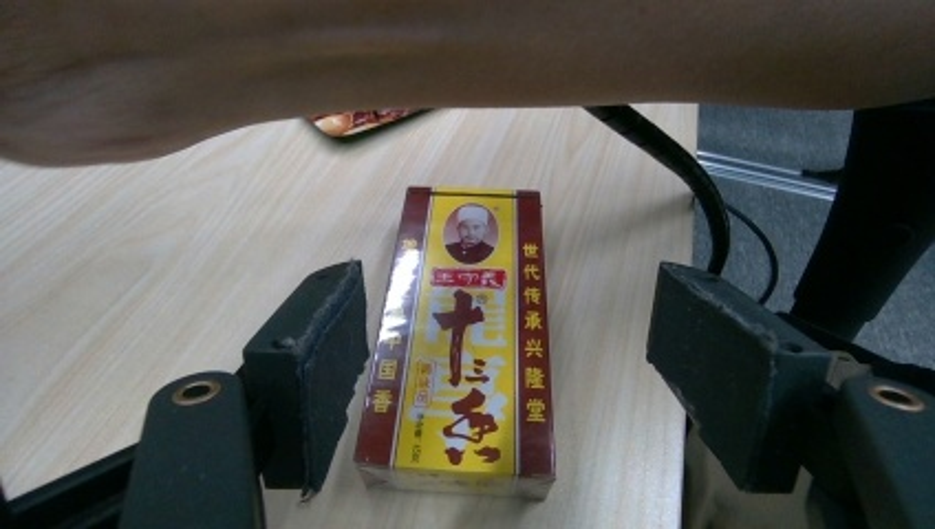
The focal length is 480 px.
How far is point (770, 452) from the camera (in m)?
0.069
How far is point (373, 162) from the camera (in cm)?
25.8
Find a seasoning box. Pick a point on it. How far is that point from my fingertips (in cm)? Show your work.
Where the fingertips would meet: pixel (511, 291), depth ≈ 11.2 cm
Seasoning box: pixel (455, 422), depth ≈ 14.4 cm
Forward = object depth − fingertip depth = 14.4 − 11.2 = 3.2 cm
Right of the fingertips ≈ -1.4 cm
Down from the fingertips ≈ 4.1 cm
Distance = √(forward² + right² + down²) = √(3.2² + (-1.4)² + 4.1²) = 5.4 cm
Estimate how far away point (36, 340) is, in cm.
18.7
